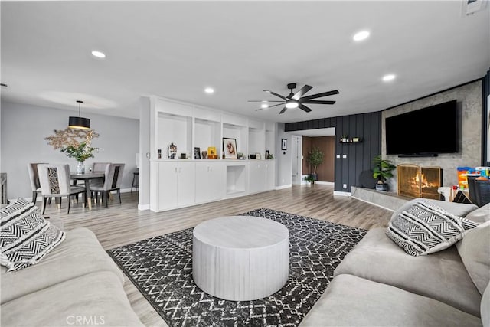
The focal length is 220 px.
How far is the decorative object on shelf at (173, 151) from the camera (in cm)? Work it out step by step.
Edges: (172, 142), (172, 159)
Actual size ≈ 38.6 cm
Size in the image = 159 - 142 = 17 px
Depth = focal length * actual size / size in the image = 220 * 38.6 / 17 = 499.5 cm
